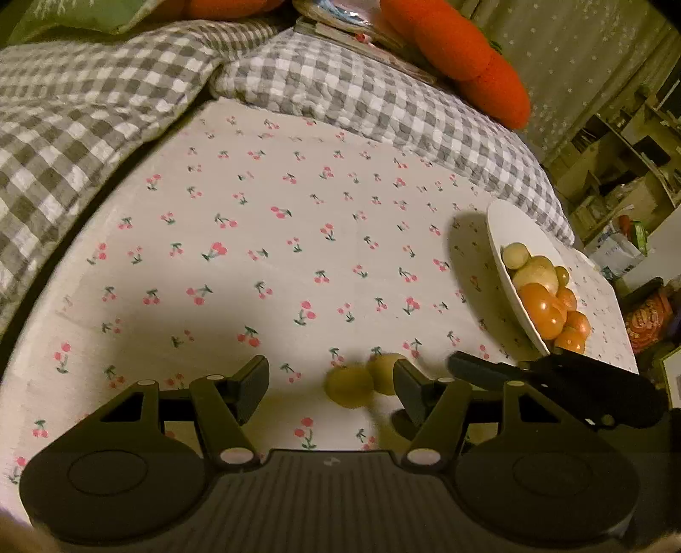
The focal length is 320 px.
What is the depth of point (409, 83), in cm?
36.5
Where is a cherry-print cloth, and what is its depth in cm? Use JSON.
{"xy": [313, 246], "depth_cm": 23.6}
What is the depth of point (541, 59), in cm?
123.2
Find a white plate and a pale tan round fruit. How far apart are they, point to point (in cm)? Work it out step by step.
White plate: at (509, 225), depth ≈ 30.0 cm
Pale tan round fruit: at (348, 386), depth ≈ 16.9 cm
Offset in the image plane ≈ 22.2 cm
Depth offset = 30.0 - 16.9 = 13.1 cm
Distance = √(offset in the image plane² + depth offset²) = √(22.2² + 13.1²) = 25.8 cm
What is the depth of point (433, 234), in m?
0.297
